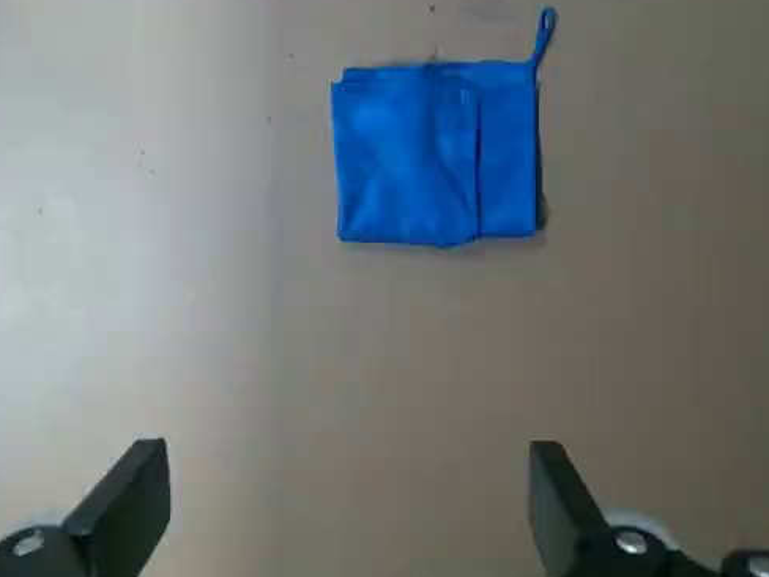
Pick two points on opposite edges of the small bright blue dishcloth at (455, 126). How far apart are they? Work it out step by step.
Actual size ≈ 17.0 cm
Opposite edges: (333, 126), (538, 126)
Size in the image = 538 - 333 = 205 px
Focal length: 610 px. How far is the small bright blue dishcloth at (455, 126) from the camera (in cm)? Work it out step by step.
Depth = focal length * actual size / size in the image = 610 * 17.0 / 205 = 50.6 cm
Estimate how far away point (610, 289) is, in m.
0.53
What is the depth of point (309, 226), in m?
0.54
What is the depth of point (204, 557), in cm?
60.1
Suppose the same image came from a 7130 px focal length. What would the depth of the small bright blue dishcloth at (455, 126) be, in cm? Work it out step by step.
Depth = focal length * actual size / size in the image = 7130 * 17.0 / 205 = 591.3 cm
